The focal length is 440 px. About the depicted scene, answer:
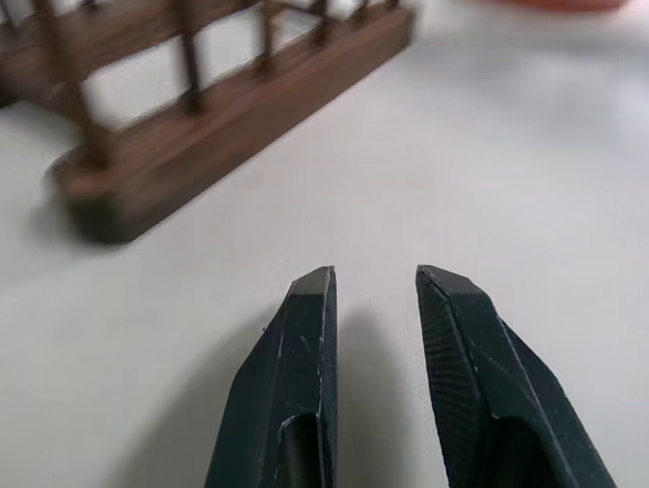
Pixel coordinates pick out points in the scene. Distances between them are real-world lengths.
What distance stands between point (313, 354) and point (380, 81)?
164 mm

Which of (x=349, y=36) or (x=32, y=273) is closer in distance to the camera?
(x=32, y=273)

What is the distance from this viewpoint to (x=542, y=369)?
64 mm

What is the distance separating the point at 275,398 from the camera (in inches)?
2.46

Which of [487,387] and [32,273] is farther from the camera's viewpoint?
[32,273]

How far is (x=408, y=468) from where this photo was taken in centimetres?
8.2

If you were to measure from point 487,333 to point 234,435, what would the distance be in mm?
42

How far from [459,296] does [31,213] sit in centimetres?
12.1

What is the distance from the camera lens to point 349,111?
0.595ft

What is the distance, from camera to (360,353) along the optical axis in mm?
101

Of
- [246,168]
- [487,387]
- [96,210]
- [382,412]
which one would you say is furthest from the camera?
[246,168]

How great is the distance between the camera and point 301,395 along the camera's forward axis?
0.204 feet

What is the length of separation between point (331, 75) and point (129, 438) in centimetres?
15.0

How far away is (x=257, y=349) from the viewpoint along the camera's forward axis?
71 mm

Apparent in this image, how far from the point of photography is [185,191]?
13.6 centimetres

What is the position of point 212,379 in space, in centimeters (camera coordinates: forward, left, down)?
(9.7, 2.5, 3.0)

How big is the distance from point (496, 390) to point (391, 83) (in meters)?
0.167

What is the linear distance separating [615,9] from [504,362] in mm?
334

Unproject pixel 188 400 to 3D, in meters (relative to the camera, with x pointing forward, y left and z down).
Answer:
(0.094, 0.029, 0.034)

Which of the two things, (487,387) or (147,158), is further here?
(147,158)

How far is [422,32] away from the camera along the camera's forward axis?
0.239 m

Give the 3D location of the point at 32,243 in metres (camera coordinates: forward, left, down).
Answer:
(0.120, 0.080, 0.000)

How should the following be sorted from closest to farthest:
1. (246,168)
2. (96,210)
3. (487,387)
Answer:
(487,387)
(96,210)
(246,168)
